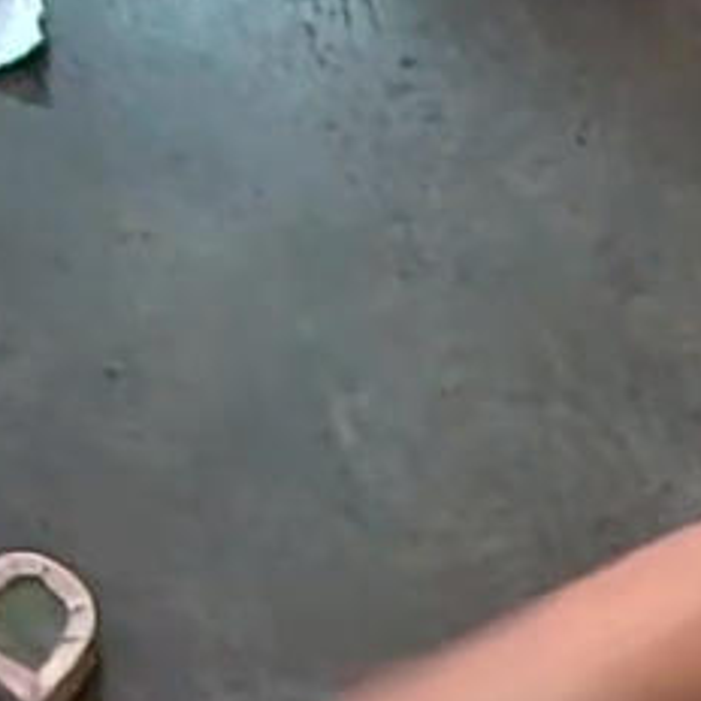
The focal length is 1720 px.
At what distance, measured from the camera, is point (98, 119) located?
68.6 cm

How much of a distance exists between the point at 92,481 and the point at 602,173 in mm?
236

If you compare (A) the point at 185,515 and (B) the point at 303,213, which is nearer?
(A) the point at 185,515

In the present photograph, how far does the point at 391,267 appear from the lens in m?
0.664

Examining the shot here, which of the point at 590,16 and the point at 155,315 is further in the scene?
the point at 590,16

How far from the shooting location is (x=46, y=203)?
67.2 cm

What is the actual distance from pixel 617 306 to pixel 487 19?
14.1cm

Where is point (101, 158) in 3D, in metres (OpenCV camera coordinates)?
(-0.098, -0.075, 0.681)

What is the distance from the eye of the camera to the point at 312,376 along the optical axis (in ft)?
2.089

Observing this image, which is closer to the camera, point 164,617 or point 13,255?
point 164,617

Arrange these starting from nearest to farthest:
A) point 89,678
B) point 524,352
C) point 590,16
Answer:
point 89,678
point 524,352
point 590,16

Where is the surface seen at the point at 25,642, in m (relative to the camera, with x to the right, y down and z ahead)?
(-0.107, 0.096, 0.561)

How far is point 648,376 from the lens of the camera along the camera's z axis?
0.634 m

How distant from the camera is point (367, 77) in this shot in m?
0.704

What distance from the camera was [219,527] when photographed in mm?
607

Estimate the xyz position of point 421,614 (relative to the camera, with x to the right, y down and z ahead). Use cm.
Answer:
(2.5, 9.2, 59.2)

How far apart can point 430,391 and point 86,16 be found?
21.5 centimetres

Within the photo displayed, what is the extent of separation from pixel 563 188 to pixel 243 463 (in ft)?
0.566

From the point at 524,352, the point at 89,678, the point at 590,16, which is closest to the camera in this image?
the point at 89,678

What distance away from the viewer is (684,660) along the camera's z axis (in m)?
0.323

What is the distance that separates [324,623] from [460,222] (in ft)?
0.577

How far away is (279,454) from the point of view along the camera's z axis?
621 millimetres
